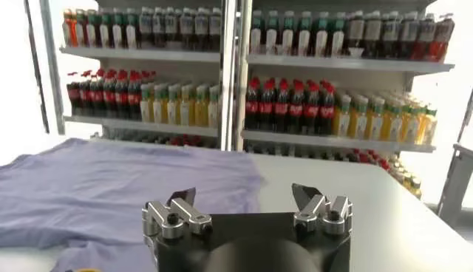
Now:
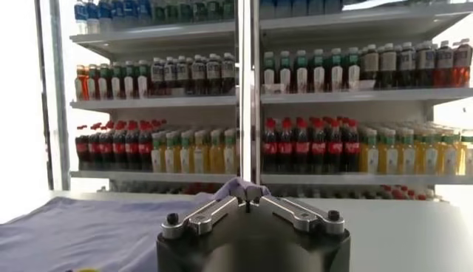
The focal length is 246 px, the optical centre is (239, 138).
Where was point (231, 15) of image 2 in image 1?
out of view
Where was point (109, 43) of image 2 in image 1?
out of view
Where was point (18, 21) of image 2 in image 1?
out of view
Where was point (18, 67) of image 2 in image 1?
out of view
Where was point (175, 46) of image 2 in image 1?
out of view
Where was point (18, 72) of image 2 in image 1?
out of view
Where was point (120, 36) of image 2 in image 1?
out of view
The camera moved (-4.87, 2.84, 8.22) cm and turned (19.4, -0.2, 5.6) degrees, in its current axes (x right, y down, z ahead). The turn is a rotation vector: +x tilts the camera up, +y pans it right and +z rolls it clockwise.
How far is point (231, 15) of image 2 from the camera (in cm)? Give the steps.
Same point in image 1: out of view, so can't triangulate
Estimated depth ≈ 115.8 cm
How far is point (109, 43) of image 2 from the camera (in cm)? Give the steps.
Same point in image 1: out of view, so can't triangulate
Estimated depth ≈ 127.7 cm
